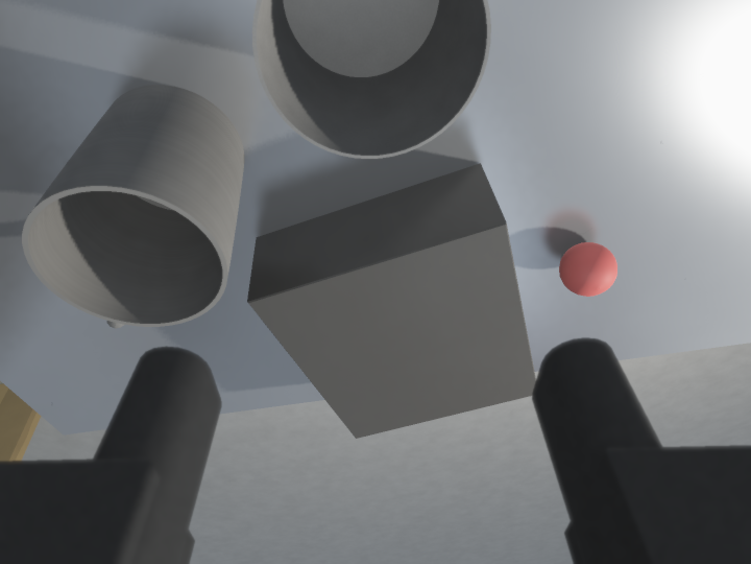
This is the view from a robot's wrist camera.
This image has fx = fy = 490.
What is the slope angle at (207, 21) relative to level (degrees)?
0°
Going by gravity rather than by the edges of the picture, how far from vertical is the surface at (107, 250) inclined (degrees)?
2°
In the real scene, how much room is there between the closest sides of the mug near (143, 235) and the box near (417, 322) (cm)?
4 cm
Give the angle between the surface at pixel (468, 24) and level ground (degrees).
86°
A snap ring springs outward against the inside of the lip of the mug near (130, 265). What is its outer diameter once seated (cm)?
8 cm
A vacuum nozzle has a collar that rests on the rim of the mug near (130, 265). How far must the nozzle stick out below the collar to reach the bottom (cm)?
9 cm
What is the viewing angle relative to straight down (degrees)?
45°
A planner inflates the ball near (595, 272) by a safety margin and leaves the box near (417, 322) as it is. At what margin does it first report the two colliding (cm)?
4 cm
